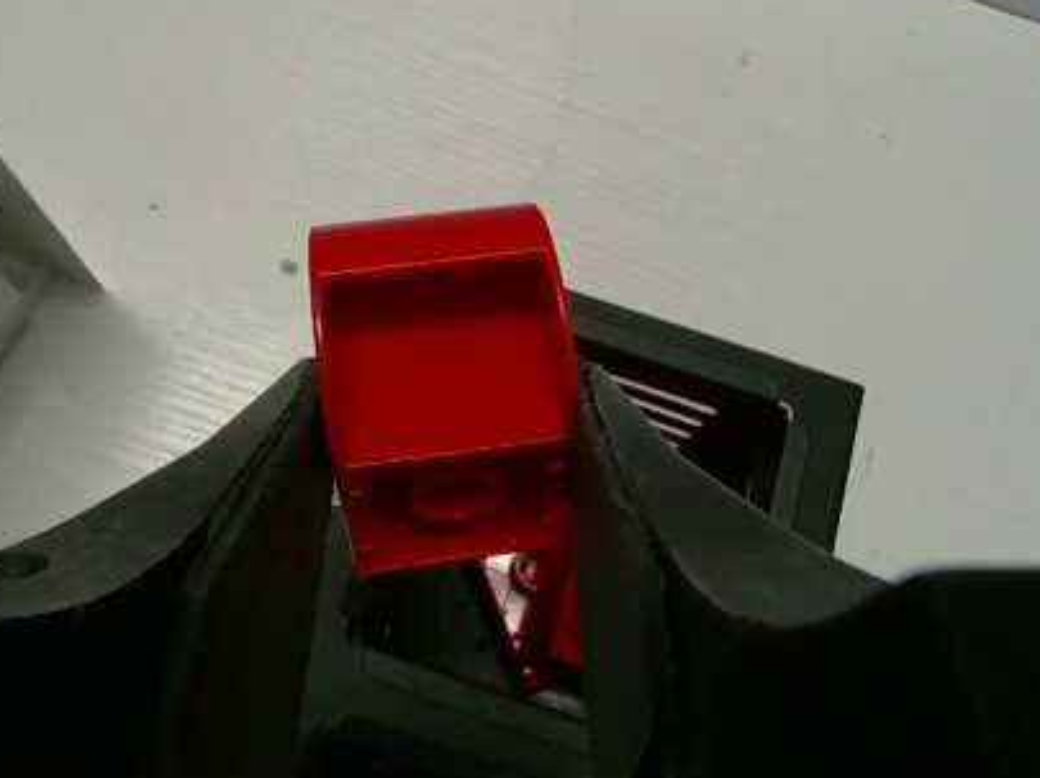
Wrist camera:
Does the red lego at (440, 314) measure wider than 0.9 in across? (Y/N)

Y

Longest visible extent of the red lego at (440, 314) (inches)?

2.0

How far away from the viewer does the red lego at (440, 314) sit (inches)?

5.4

